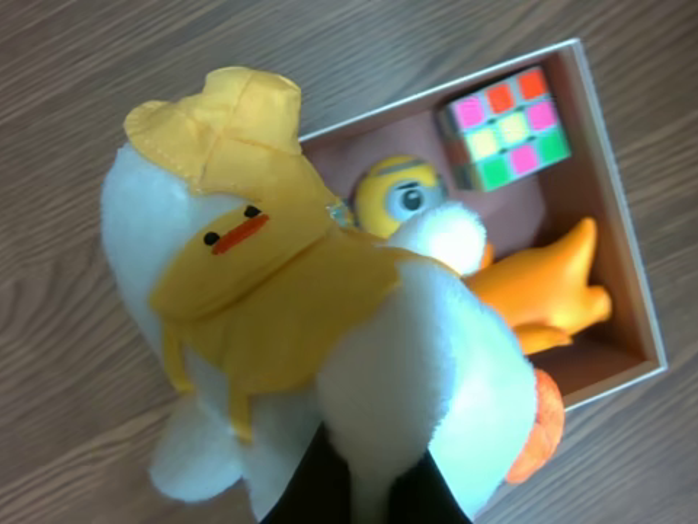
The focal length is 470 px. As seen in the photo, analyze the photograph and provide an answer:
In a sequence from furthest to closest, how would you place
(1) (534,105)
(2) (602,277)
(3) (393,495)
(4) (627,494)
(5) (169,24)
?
1. (4) (627,494)
2. (5) (169,24)
3. (2) (602,277)
4. (1) (534,105)
5. (3) (393,495)

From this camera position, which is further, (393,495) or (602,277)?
(602,277)

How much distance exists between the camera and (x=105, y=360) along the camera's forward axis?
339 mm

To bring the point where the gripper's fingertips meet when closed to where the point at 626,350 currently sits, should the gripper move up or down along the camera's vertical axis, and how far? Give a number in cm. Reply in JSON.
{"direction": "down", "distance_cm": 2.2}

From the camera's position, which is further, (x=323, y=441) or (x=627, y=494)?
(x=627, y=494)

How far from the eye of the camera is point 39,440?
0.346 meters

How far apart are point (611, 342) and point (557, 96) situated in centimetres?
16.4

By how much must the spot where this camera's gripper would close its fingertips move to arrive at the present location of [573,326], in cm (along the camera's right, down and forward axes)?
(13.6, 0.6, 19.0)

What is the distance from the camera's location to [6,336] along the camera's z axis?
335mm

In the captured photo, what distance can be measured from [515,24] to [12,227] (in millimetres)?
367

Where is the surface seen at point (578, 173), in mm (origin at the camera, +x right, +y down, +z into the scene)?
(138, -53, 277)

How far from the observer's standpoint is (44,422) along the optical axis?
34.4 centimetres

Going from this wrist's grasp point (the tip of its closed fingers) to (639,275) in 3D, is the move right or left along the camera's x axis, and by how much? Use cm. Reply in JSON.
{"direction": "right", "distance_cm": 15.9}

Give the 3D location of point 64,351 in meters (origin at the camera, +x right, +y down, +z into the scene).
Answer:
(-0.198, 0.063, 0.337)

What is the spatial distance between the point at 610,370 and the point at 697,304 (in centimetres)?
13.9

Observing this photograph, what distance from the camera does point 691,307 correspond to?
0.352 m

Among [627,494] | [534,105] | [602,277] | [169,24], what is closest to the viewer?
[534,105]

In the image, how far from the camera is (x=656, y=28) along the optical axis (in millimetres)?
321

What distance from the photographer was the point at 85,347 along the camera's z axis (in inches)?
13.29

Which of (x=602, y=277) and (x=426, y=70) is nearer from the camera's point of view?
(x=602, y=277)

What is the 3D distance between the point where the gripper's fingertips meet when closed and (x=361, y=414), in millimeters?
22

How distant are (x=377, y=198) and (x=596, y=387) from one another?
0.557ft

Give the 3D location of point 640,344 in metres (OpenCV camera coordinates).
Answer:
(0.177, 0.050, 0.275)

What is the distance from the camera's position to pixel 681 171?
1.104 ft

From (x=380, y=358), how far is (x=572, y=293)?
0.241 metres

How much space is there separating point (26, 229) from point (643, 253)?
0.439 m

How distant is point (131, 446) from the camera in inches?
13.74
